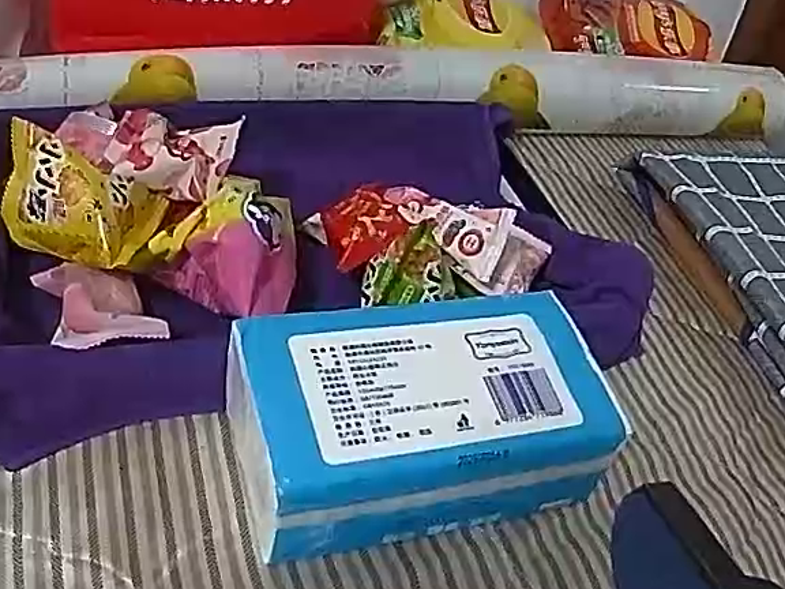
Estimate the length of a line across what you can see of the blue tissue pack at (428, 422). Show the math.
Actual span ≈ 9.7 cm
Endpoints: (410, 307), (446, 529)
Span in the image = √((446 - 410)² + (529 - 307)²) = 225 px
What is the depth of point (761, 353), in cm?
45.1
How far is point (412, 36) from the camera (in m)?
0.619
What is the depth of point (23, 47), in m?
0.584
